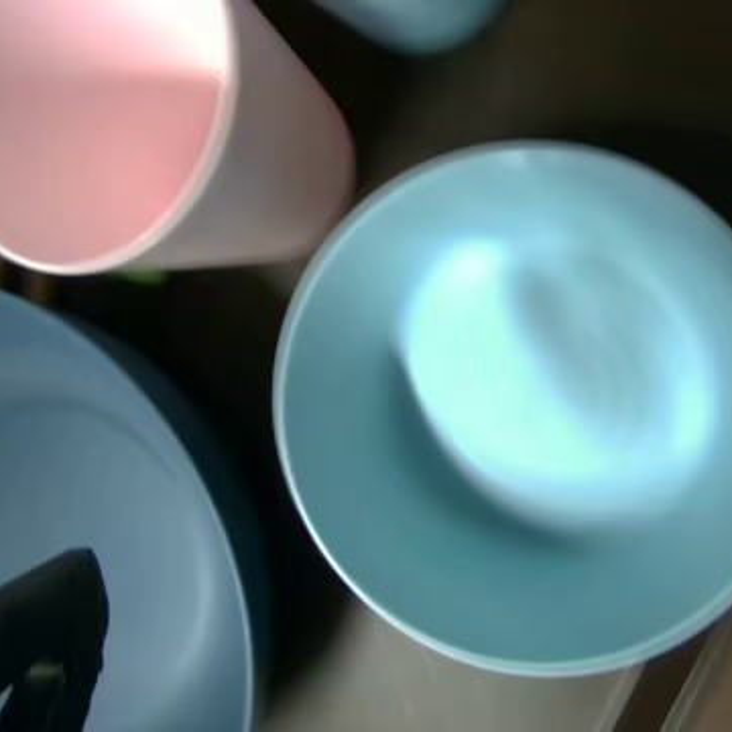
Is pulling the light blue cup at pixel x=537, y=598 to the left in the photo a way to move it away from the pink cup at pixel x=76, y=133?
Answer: No
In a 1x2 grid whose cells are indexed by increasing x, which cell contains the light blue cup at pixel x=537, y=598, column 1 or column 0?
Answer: Column 1
